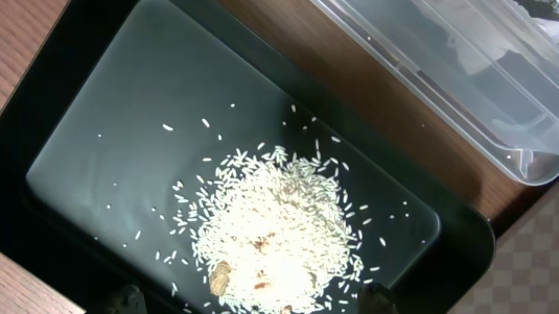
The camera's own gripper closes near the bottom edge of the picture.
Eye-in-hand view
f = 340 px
[request] Is the gripper going to be short of the black tray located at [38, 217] even after moving 17 centimetres in the direction it points?
(1) Yes
(2) No
[reply] 2
[request] is the black tray left of the jaws
(1) No
(2) Yes
[reply] 2
